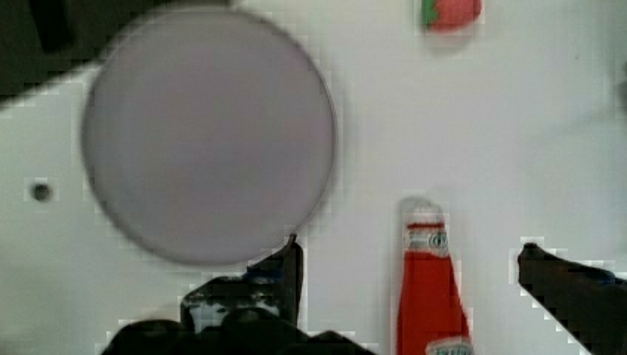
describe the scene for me A wrist or gripper camera looks down at a white surface with a round plate at upper left and a bottle lying or standing near the bottom. A small strawberry-like item is cut off at the top edge. Black gripper parts show at the bottom and right.
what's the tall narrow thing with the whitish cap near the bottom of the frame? a bottle
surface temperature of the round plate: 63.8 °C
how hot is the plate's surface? The plate's surface is at 63.8 °C.
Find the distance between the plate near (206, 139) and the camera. 15.4 inches
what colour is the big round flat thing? greyish purple
